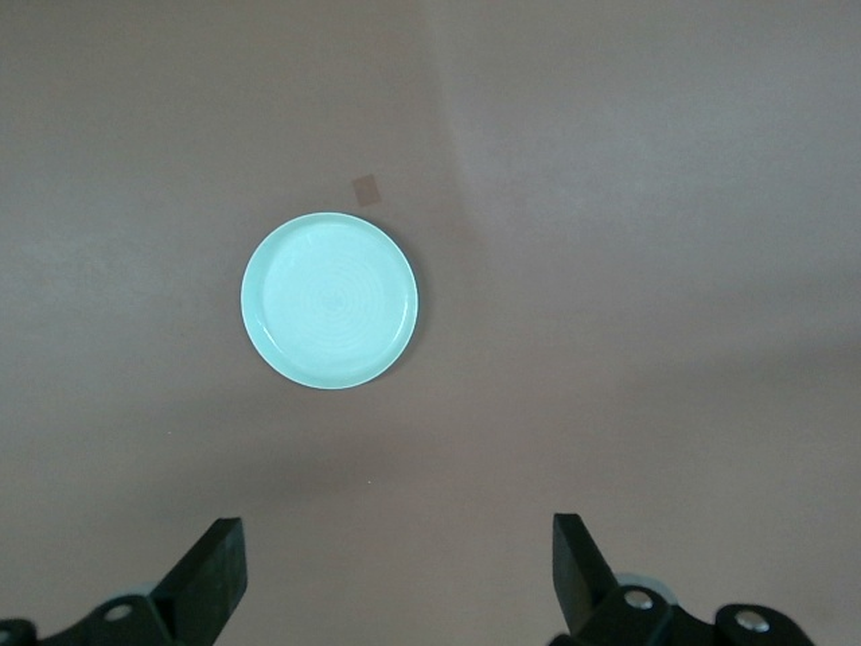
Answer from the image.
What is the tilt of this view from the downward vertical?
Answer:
6 deg
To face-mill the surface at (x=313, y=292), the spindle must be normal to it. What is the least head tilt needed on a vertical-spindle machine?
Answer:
0 deg
